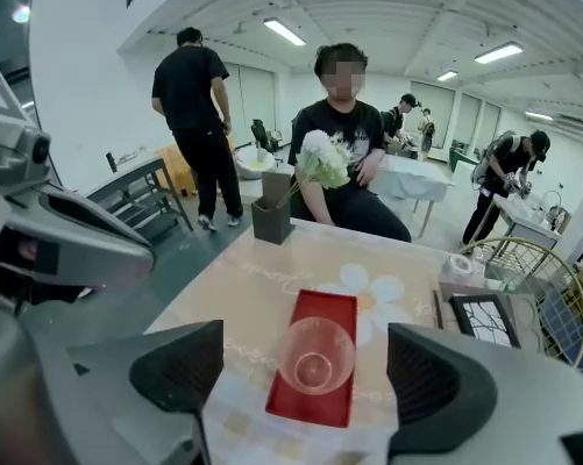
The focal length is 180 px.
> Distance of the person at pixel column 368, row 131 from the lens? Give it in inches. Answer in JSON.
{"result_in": 28.5}
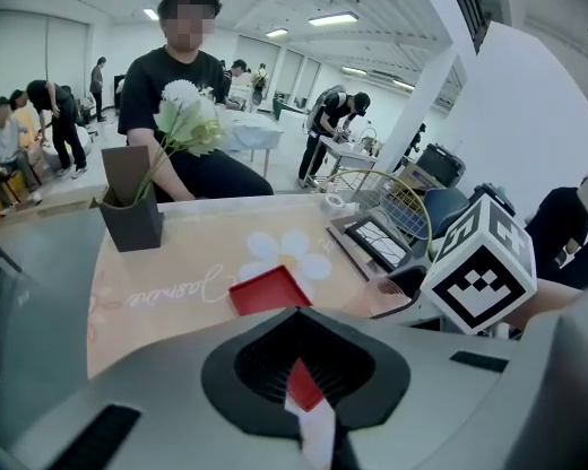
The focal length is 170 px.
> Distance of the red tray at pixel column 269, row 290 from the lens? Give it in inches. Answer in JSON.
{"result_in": 10.5}
